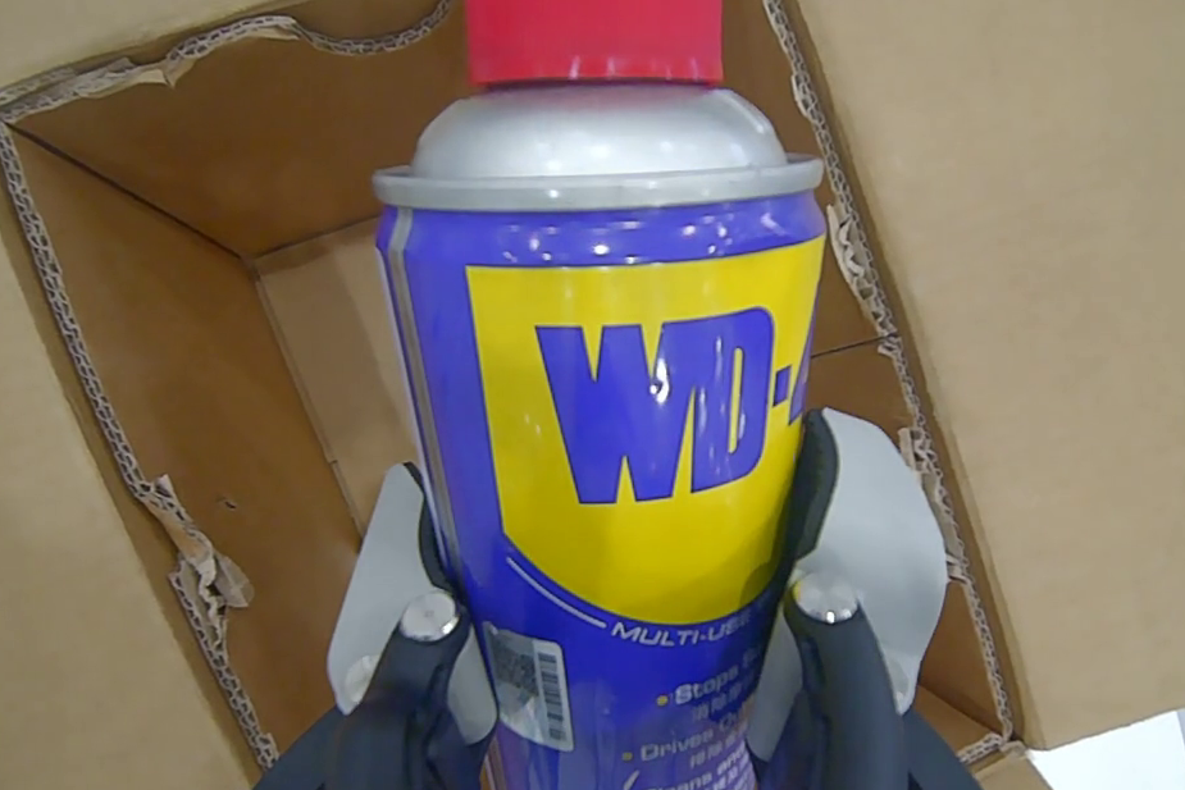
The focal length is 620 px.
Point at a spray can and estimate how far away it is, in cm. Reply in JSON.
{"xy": [600, 240], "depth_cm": 6.9}
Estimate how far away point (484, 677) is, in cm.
9.7
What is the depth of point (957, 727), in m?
0.225
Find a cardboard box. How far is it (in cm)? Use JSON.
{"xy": [122, 428], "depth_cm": 17.0}
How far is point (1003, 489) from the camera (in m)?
0.199
